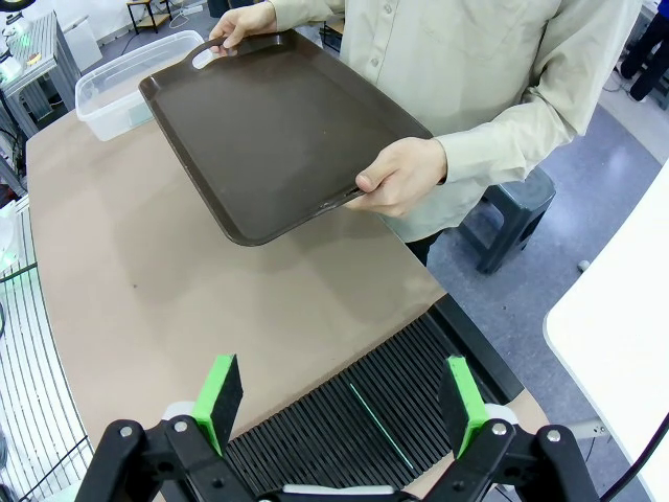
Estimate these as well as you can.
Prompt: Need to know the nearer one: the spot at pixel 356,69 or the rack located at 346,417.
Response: Looks like the rack located at 346,417.

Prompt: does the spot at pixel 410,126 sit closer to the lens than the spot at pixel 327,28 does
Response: Yes

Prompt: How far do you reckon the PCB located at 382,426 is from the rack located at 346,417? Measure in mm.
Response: 49 millimetres or so.

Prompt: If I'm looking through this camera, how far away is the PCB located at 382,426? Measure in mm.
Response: About 462 millimetres.

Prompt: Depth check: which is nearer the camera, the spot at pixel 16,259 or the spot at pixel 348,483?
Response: The spot at pixel 348,483 is nearer.

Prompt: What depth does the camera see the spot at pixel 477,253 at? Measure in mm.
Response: 1576 millimetres or so.

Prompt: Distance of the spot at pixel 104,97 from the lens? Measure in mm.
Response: It's roughly 779 millimetres from the lens.

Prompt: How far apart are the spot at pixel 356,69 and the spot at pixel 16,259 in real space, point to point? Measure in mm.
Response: Roughly 924 millimetres in a straight line.

